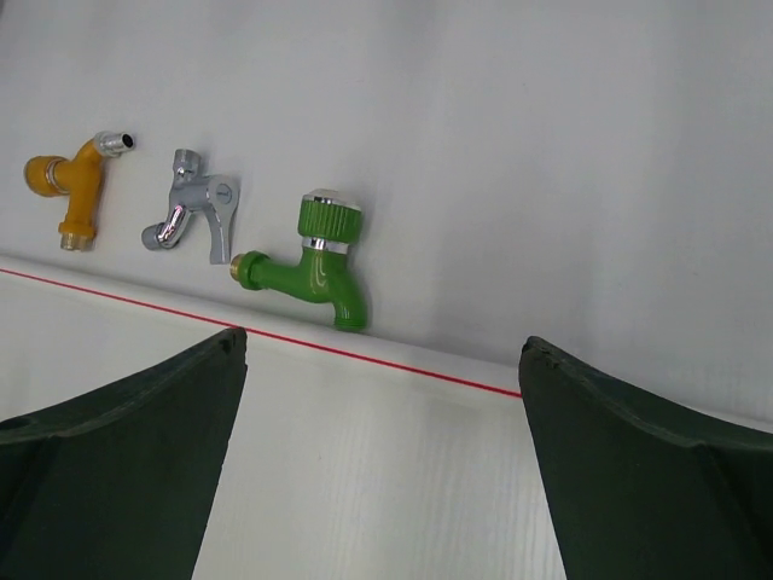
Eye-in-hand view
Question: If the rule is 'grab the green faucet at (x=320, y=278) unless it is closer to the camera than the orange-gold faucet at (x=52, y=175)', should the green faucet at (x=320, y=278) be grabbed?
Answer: no

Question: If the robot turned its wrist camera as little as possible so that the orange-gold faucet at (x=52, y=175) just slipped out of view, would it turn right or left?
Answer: right

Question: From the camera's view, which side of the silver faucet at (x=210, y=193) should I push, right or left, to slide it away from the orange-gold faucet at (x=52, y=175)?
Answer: left

